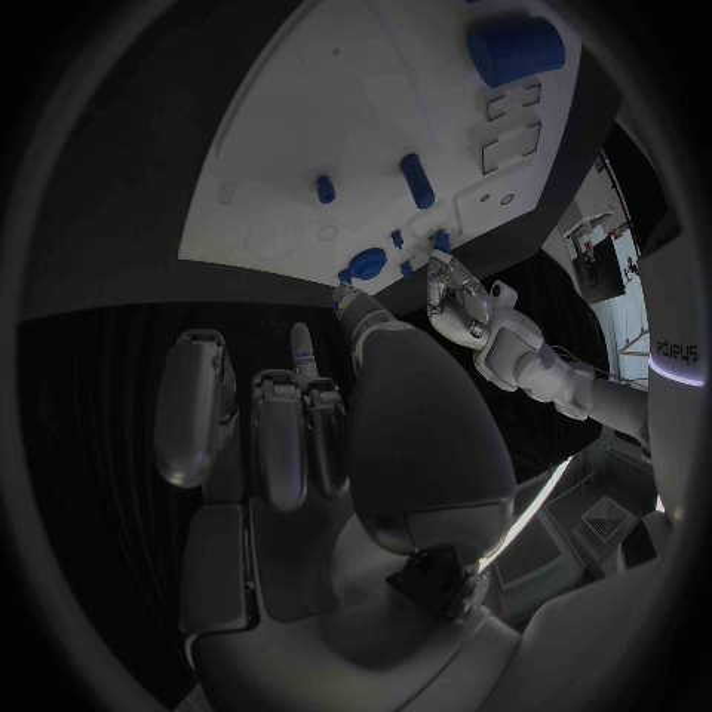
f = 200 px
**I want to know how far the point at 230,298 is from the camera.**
~267 millimetres

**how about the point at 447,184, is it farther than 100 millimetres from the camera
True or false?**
true

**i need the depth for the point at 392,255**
~316 millimetres

